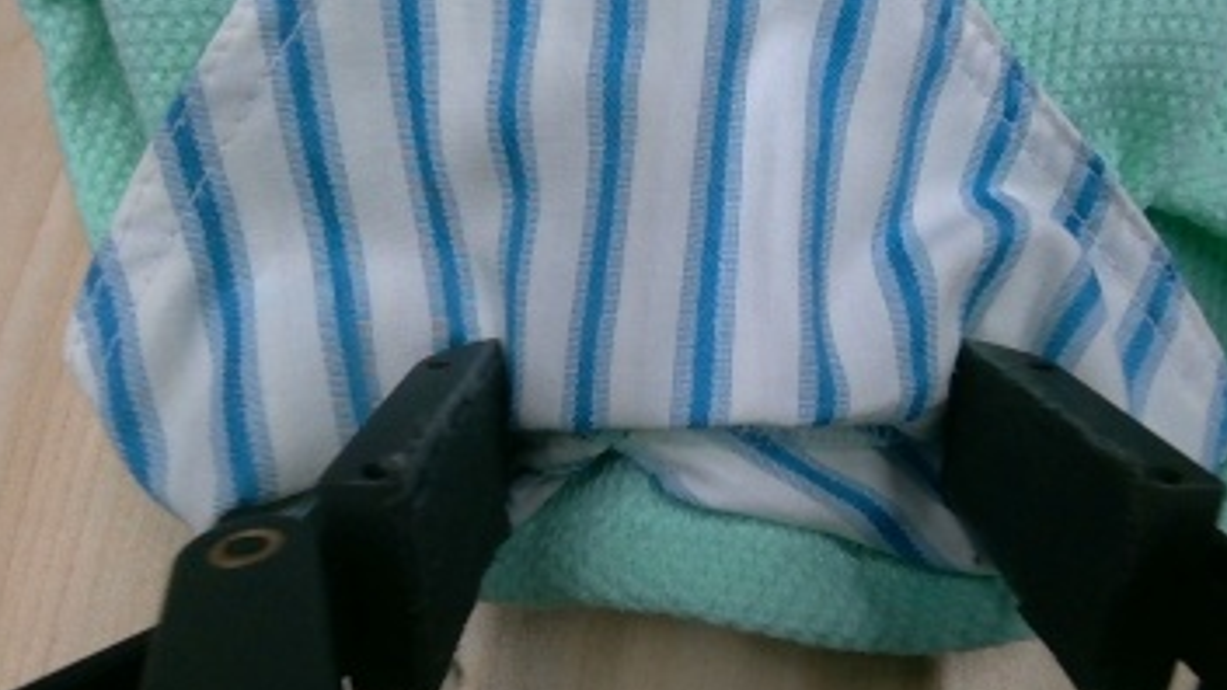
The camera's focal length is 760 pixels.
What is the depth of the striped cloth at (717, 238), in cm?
8.9
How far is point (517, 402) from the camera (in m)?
0.090
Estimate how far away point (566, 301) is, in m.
0.088
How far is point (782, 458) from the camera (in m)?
0.092
